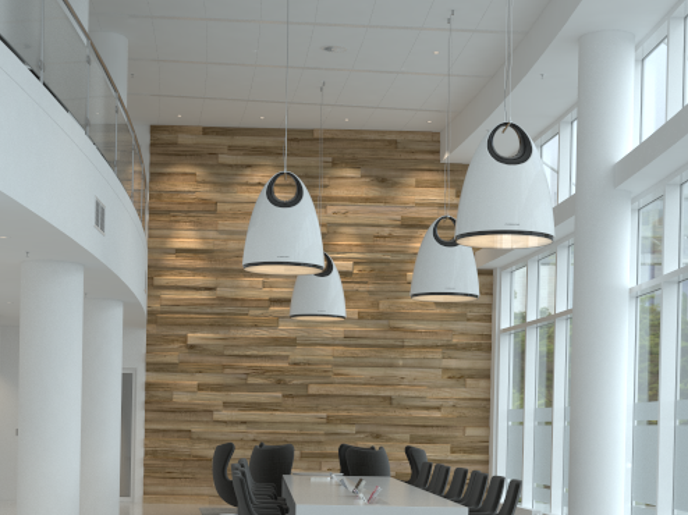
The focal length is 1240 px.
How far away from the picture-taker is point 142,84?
19.8 meters

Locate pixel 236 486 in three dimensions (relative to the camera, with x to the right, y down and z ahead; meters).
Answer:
(-0.95, 2.01, 10.74)

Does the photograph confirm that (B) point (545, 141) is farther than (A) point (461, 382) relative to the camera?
No

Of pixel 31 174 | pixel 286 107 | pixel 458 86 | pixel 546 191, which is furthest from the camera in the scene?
pixel 286 107

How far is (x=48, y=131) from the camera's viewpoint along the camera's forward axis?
34.8 feet

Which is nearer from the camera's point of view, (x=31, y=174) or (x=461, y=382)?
(x=31, y=174)

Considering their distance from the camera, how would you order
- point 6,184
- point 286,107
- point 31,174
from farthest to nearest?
point 286,107
point 31,174
point 6,184

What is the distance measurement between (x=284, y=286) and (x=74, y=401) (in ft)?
30.6

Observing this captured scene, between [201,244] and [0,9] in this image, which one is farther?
[201,244]

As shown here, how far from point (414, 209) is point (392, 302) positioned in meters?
1.70

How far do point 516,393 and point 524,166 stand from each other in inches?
428

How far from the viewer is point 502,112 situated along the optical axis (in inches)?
744

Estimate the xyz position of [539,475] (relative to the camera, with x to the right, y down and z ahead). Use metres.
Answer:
(3.14, 3.47, 19.57)

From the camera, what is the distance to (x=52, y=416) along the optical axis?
1278cm

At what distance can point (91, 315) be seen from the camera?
16.7 m

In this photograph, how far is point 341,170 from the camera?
73.4ft

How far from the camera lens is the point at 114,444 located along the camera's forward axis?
1664 cm

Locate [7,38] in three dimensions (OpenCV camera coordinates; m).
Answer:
(-2.54, -1.63, 9.62)

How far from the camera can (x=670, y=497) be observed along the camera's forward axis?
13672mm

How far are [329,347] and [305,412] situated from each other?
48.7 inches

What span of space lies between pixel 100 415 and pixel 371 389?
6.50 metres

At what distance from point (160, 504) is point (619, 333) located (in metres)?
9.78

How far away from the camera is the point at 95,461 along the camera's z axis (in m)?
16.5
